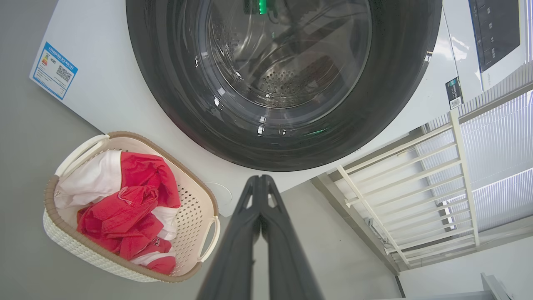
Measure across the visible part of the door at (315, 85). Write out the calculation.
Physical span ~ 47.0 cm
Edges: (148, 85), (417, 85)
Span in the image = 417 - 148 = 269 px
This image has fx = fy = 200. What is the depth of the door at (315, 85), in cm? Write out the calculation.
Distance = focal length * physical span / span in the image = 200 * 47.0 / 269 = 34.9 cm
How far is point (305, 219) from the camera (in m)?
1.212
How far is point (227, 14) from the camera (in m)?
0.365
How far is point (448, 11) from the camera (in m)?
0.288
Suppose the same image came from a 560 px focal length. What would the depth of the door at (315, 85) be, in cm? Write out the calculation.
Distance = focal length * physical span / span in the image = 560 * 47.0 / 269 = 97.8 cm
